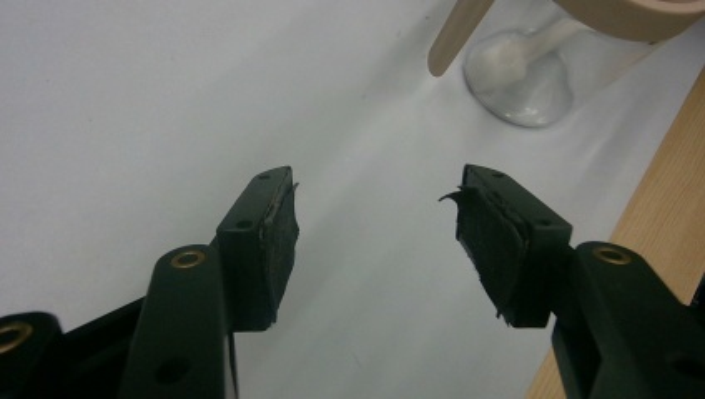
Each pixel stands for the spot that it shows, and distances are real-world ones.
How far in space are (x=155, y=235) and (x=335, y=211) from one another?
89 millimetres

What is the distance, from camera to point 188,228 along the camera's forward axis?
7.03 inches

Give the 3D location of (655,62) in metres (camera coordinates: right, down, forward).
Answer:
(0.219, -0.099, 0.259)

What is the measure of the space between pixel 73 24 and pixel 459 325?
0.889 ft

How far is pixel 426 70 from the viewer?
0.750 ft

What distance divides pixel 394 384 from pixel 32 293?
17.0cm

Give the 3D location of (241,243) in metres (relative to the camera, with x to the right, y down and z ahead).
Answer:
(-0.023, 0.009, 0.075)

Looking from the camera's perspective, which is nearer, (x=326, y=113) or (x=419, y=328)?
(x=419, y=328)

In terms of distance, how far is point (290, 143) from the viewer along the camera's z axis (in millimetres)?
200

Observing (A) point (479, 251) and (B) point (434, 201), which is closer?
(A) point (479, 251)

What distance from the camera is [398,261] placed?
188mm

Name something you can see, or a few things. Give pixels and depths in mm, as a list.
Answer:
- pale wooden stick (458, 32): 171 mm

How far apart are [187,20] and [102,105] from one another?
71mm

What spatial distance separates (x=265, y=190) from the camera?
0.093 metres

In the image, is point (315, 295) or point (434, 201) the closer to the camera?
point (315, 295)

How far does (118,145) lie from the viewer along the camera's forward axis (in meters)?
0.187

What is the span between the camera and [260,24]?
22.3 centimetres

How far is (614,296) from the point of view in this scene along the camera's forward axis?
0.060m
